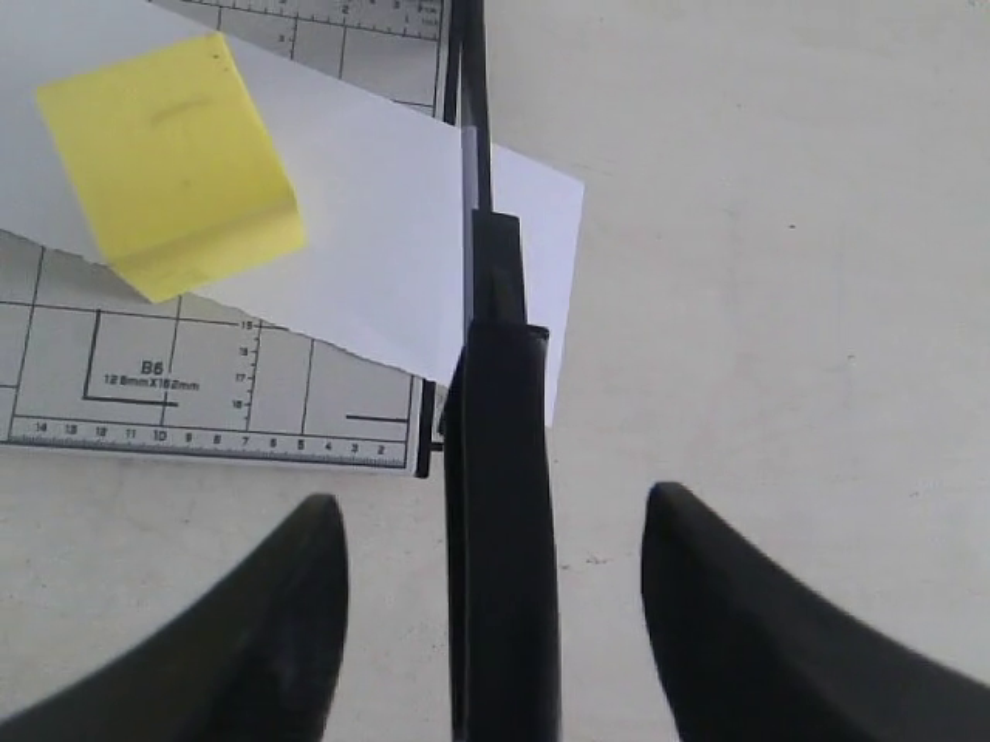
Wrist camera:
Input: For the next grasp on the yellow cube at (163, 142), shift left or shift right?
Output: Left
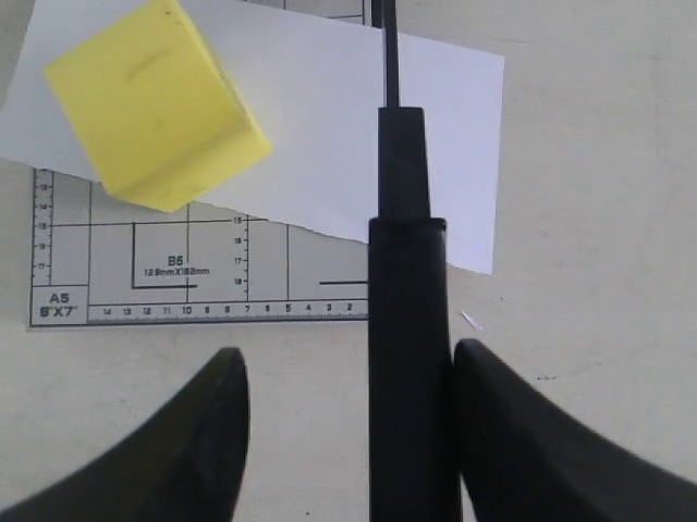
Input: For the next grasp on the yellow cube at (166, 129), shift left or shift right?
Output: Left
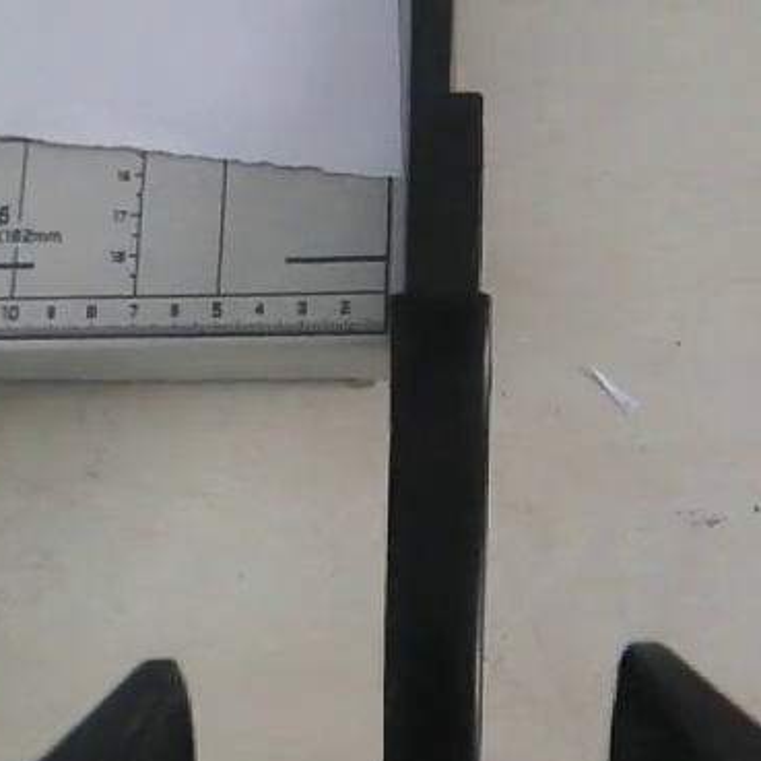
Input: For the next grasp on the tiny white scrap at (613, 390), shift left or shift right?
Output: Right
